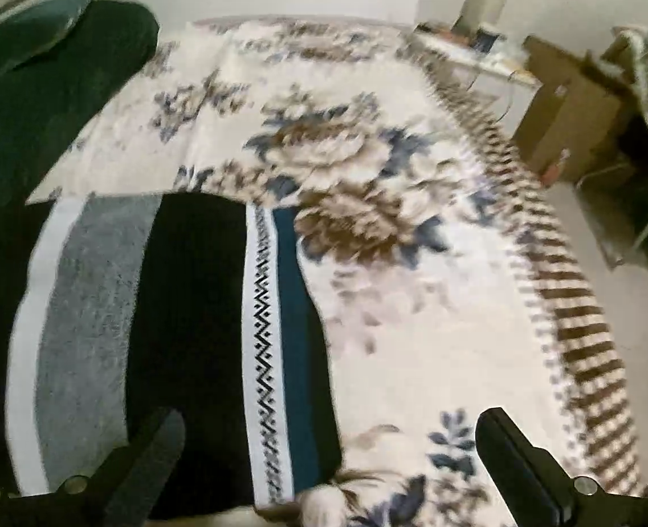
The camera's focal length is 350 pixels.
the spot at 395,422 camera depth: 33.4 centimetres
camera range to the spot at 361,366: 36.9 centimetres
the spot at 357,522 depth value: 27.1 centimetres
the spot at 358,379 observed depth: 36.0 centimetres
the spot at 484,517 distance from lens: 27.1 centimetres
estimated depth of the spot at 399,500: 28.5 centimetres
